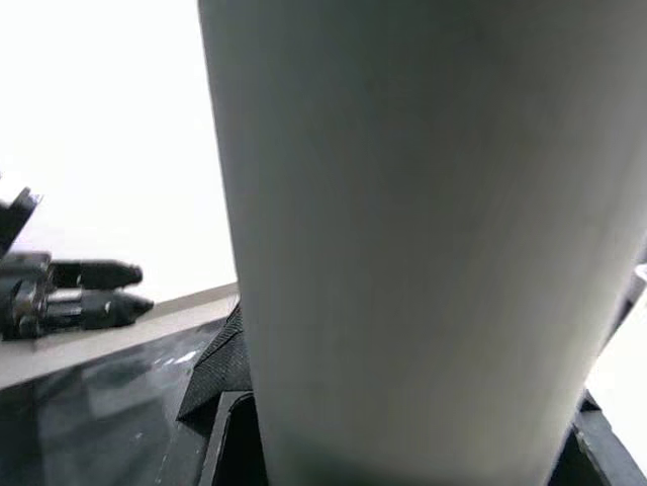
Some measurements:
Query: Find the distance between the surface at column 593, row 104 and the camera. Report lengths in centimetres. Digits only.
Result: 3.8
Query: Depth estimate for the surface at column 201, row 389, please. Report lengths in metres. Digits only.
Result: 0.068
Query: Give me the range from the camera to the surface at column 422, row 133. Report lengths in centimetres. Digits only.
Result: 3.9
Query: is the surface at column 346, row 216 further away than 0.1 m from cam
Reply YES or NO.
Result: NO
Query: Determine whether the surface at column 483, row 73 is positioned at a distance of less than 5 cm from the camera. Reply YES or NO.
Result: YES
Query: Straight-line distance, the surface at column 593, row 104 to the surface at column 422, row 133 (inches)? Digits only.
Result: 0.6
